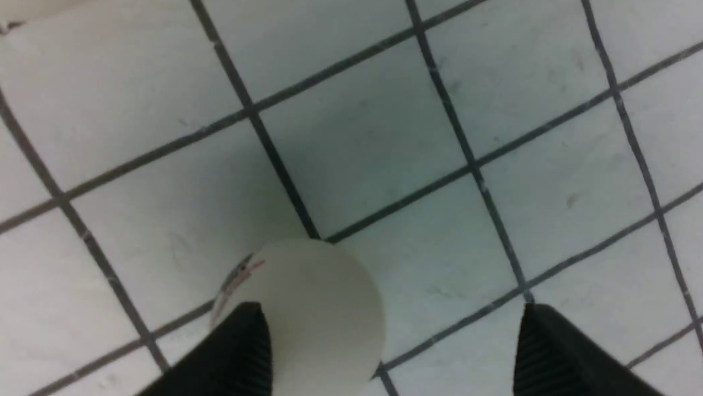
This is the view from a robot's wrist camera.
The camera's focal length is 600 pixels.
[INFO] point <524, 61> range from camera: 16.6 centimetres
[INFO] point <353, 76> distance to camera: 15.5 centimetres
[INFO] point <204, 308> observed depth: 15.2 centimetres
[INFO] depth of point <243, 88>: 14.9 centimetres
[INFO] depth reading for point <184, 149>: 14.7 centimetres
